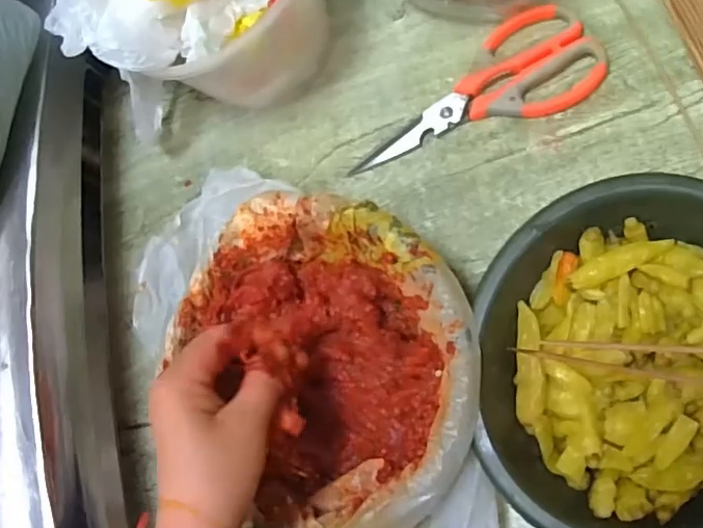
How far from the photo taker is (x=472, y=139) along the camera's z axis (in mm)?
447

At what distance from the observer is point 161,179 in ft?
1.81

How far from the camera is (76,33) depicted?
1.328 feet

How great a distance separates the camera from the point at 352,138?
48.3 centimetres

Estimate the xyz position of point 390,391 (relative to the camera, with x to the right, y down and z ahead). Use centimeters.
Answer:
(2.3, 7.7, 38.0)

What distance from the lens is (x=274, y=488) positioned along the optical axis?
0.39 meters

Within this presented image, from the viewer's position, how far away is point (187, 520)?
29.7 centimetres

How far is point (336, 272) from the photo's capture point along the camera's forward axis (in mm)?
416

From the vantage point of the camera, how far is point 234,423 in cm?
32.1

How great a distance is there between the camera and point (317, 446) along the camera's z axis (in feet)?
1.34

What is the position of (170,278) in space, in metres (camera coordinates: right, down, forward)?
(-0.136, 0.012, 0.469)
